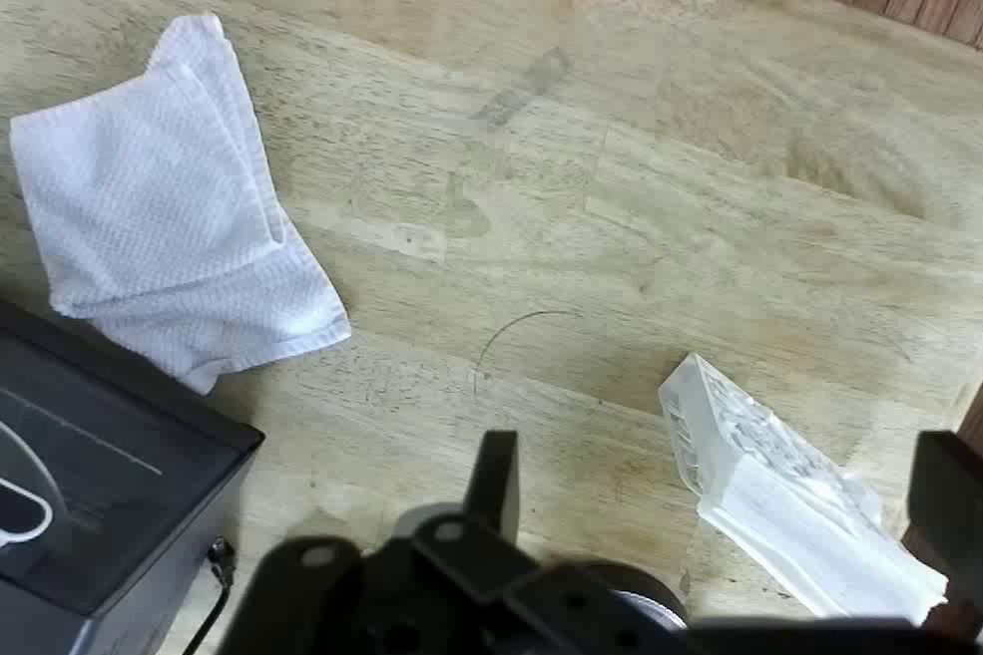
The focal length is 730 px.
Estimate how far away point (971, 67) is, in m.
0.477
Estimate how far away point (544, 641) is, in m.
0.086
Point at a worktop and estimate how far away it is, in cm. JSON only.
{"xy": [554, 239], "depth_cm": 51.4}
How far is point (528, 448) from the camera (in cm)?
56.7
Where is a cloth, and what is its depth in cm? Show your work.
Pixel: (170, 210)
Edge pixels: (104, 90), (227, 374)
Span in the image = √((227 - 104)² + (374 - 90)²) = 309 px
Real span ≈ 20.0 cm
Distance from the camera = focal length · real span / span in the image = 730 · 20.0 / 309 = 47.2 cm
